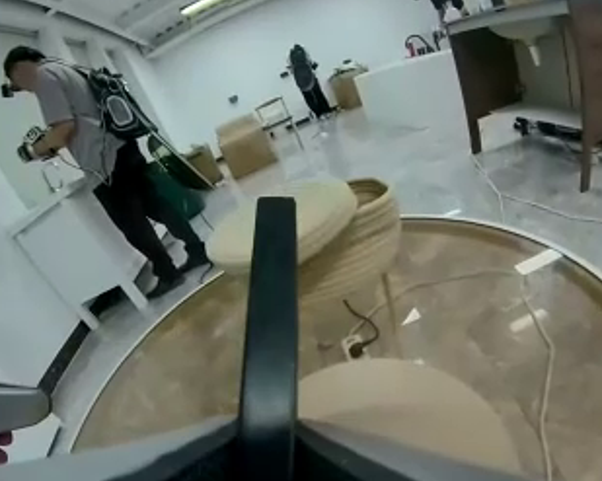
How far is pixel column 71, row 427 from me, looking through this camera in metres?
0.866

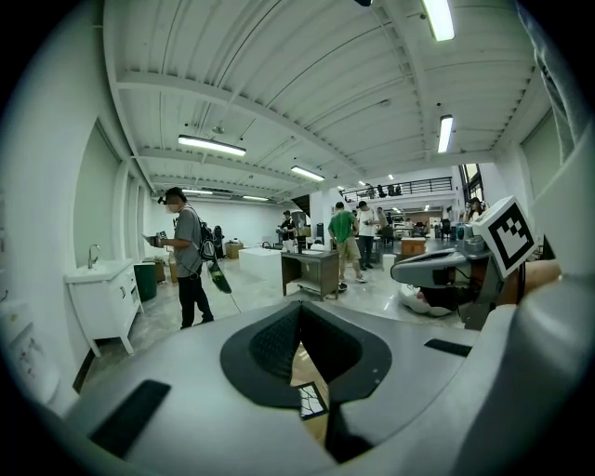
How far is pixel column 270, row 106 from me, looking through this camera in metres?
1.606

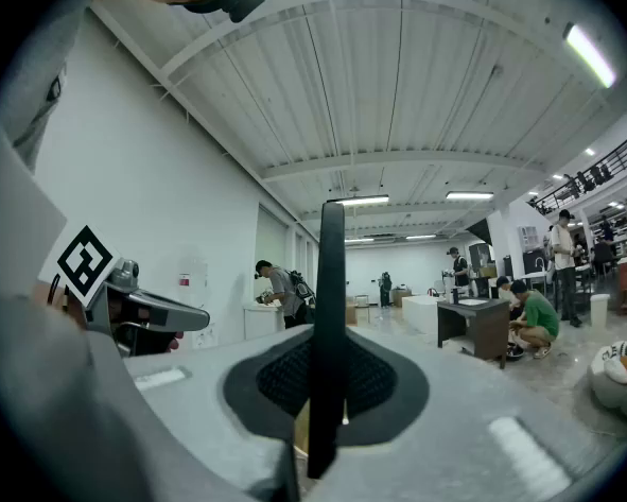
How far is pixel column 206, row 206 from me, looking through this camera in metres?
1.615

